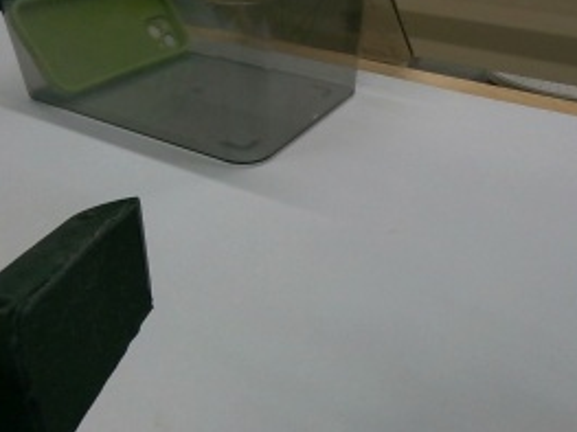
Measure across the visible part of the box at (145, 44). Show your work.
Physical size ≈ 25.4 cm
Edge pixels: (10, 29), (357, 70)
Size in the image = √((357 - 10)² + (70 - 29)²) = 349 px
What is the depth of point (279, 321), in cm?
19.4
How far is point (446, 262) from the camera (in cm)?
22.9
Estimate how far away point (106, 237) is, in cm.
7.6
